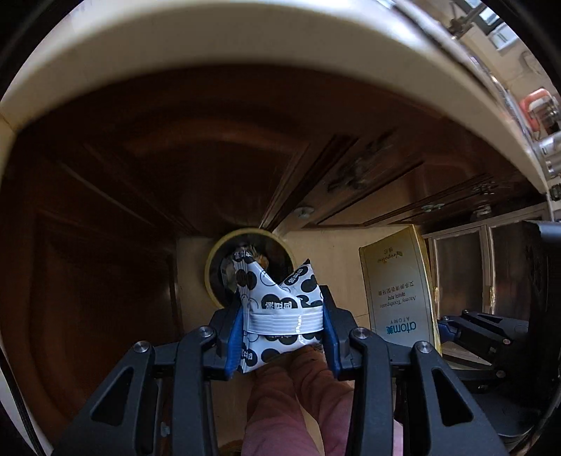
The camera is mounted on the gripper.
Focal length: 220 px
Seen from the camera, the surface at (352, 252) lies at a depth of 34.0 in.
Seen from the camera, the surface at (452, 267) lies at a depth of 29.2 in.
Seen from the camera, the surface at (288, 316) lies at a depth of 3.5 in.
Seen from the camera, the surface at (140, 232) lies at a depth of 14.0 in.
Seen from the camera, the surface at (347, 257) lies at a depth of 33.6 in.
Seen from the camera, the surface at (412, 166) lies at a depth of 9.2 in.
